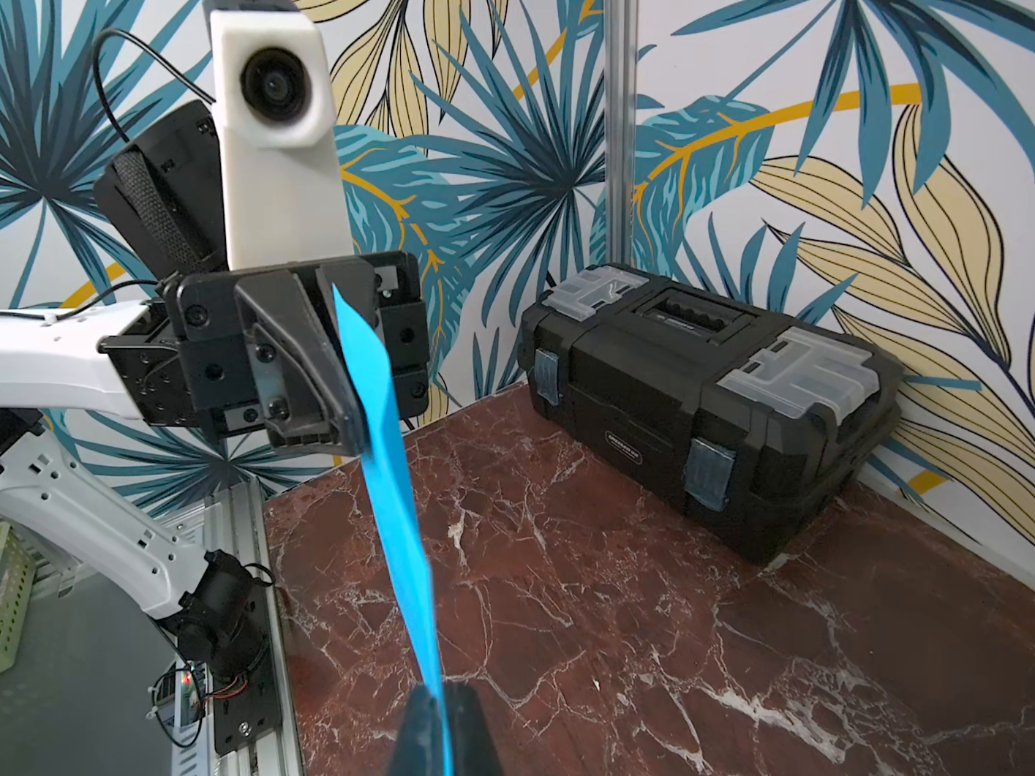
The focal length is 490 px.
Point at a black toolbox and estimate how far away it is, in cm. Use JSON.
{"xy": [740, 407], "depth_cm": 48.3}
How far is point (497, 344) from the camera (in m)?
0.913
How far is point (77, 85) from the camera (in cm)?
52.2
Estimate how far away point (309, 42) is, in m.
0.158
